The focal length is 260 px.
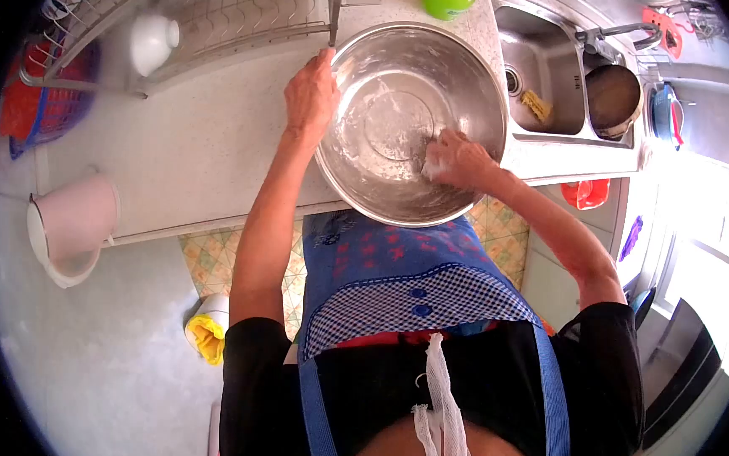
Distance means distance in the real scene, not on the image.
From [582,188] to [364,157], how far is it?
941mm

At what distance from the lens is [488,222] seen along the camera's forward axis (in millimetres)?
1459

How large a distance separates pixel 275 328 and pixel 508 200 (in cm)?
32.9

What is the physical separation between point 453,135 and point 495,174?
0.334 ft

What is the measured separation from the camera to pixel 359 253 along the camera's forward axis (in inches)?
13.43

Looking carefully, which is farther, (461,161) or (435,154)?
(435,154)

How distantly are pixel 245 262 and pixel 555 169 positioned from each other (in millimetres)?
690

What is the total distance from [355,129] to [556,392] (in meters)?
0.454

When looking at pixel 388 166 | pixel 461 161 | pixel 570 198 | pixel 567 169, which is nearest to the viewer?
pixel 461 161

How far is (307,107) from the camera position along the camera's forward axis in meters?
0.273

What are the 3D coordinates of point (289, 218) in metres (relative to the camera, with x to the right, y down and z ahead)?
(-0.088, -0.011, 0.296)

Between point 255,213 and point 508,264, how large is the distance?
1.797 m

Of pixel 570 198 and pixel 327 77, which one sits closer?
pixel 327 77

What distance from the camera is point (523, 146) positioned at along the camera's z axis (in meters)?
0.473

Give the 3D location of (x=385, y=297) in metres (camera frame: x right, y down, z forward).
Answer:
(0.019, 0.067, 0.240)

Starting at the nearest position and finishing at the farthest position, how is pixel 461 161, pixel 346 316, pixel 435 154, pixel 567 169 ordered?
1. pixel 346 316
2. pixel 461 161
3. pixel 435 154
4. pixel 567 169

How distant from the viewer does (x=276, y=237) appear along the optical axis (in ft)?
0.940

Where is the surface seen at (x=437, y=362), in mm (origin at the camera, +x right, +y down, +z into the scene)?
(49, 93, 156)

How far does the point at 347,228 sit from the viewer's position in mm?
415

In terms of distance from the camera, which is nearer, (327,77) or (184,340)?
(327,77)

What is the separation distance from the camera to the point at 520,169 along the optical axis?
0.489 meters

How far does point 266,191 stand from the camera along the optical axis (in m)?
0.282

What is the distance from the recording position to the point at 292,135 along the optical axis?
28.1 cm
